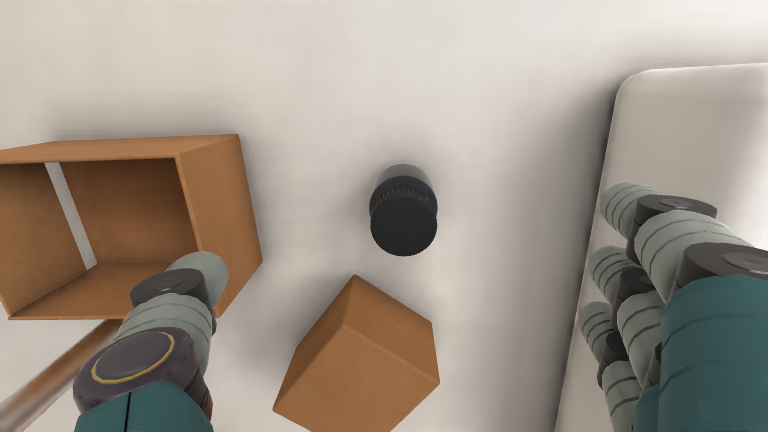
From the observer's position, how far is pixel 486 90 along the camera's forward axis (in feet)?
1.019

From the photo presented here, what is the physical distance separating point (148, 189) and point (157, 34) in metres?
0.148

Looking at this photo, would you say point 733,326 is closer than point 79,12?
Yes

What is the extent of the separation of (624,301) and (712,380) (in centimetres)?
10.3

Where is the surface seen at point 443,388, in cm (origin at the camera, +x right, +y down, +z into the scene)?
(7.5, 21.9, 43.8)

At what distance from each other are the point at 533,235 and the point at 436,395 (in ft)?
0.796

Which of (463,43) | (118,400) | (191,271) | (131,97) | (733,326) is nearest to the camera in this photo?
(733,326)

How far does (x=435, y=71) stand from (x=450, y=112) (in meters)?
0.038

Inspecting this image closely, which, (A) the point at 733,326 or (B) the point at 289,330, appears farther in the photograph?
(B) the point at 289,330

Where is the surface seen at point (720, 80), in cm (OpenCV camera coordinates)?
(19.8, -8.0, 20.3)

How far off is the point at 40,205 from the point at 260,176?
7.86 inches

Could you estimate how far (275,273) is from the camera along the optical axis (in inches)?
15.27

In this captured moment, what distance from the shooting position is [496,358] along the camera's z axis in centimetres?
41.7

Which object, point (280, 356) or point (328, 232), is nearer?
point (328, 232)

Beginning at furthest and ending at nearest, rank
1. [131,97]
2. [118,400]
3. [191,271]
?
[131,97] → [191,271] → [118,400]

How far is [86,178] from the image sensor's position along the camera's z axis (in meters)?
0.352

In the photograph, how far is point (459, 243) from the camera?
36.5 centimetres

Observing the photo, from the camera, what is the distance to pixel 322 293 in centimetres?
39.5

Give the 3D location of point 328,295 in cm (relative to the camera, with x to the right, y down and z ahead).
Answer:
(-6.4, 9.1, 39.5)

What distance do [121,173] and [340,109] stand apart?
233 mm

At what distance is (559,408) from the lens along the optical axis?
1.393ft

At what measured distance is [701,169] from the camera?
0.698ft

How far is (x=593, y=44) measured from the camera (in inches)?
11.58
